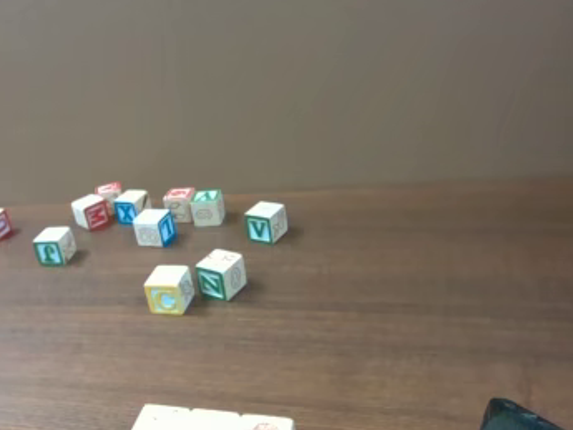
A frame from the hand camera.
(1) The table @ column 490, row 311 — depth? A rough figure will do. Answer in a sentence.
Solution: The table @ column 490, row 311 lies at roughly 40 cm from the camera.
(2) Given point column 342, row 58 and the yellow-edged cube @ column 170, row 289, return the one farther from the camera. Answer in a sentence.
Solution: Of point column 342, row 58 and the yellow-edged cube @ column 170, row 289, the one farther from the camera is point column 342, row 58.
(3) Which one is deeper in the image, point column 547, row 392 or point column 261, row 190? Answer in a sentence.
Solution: Seen from the camera, of point column 261, row 190 and point column 547, row 392 the further one is point column 261, row 190.
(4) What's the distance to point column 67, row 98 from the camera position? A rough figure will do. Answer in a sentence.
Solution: The distance from the camera to point column 67, row 98 is 63 cm.
